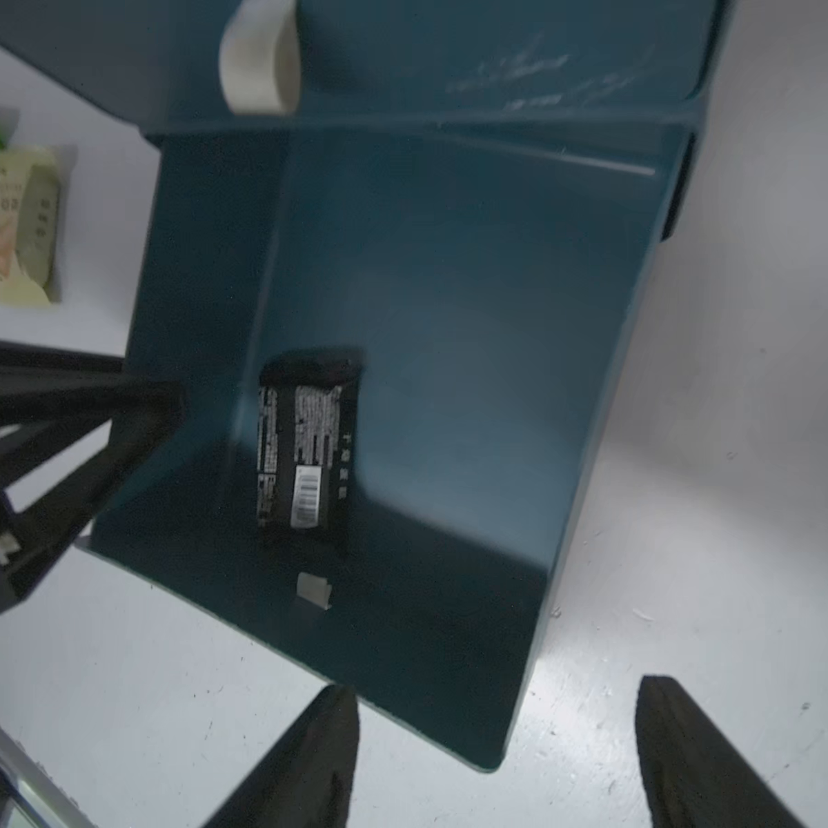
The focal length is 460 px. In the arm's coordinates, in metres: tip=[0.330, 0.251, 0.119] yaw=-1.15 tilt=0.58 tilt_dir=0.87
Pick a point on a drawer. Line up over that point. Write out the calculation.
Drawer: pixel (488, 323)
Going straight down, the gripper lands at: (524, 564)
Error right in the picture ≈ -0.015 m
Error up in the picture ≈ 0.096 m
Picture right, in the arm's axes = (cos(yaw), sin(yaw)) = (cos(-1.15), sin(-1.15)) = (0.408, -0.913)
Picture up, in the arm's axes = (-sin(yaw), cos(yaw)) = (0.913, 0.408)
Move = error right * picture right + error up * picture up = -0.015 * (0.408, -0.913) + 0.096 * (0.913, 0.408) = (0.082, 0.053) m
New position = tip + move = (0.330, 0.251) + (0.082, 0.053) = (0.412, 0.304) m
Distance to move = sqrt(0.082^2 + 0.053^2) = 0.098 m
Already lined up (within 0.02 m)? 0.098 >= 0.02, so no
